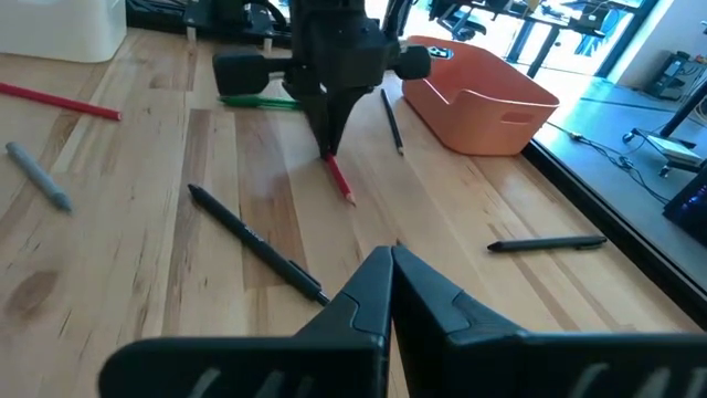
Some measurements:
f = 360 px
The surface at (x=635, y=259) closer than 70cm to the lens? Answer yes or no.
Yes
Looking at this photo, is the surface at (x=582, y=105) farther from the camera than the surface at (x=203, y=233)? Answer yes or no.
Yes
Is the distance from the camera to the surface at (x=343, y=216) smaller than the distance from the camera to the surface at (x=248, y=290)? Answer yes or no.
No
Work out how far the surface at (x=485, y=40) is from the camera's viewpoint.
It's roughly 356.3cm from the lens.
